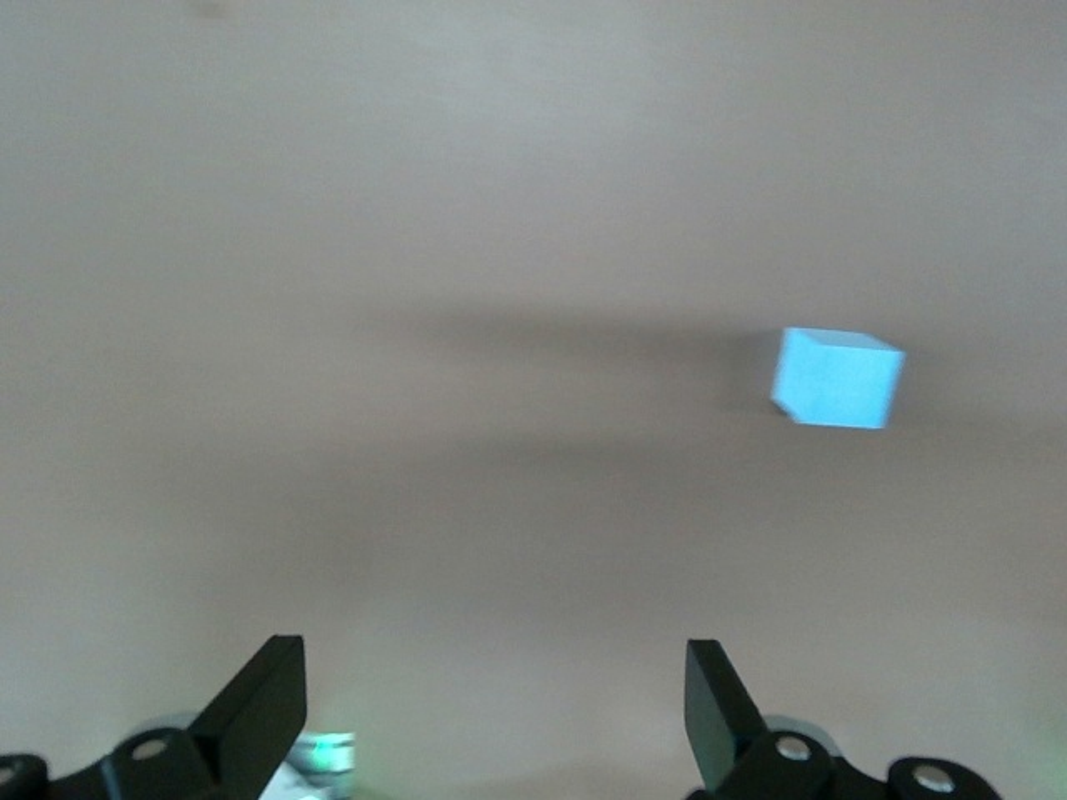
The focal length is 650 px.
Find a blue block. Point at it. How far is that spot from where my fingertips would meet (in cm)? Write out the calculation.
Where the fingertips would meet: pixel (498, 651), depth ≈ 16.4 cm
Blue block: pixel (836, 379), depth ≈ 45.8 cm
Ahead = object depth - fingertip depth = 45.8 - 16.4 = 29.4 cm
Right of the fingertips ≈ 22.2 cm
Down from the fingertips ≈ -8.2 cm
Distance = √(ahead² + right² + down²) = √(29.4² + 22.2² + (-8.2)²) = 37.7 cm
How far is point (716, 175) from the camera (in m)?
0.470
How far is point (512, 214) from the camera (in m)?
0.481
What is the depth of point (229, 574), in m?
0.596
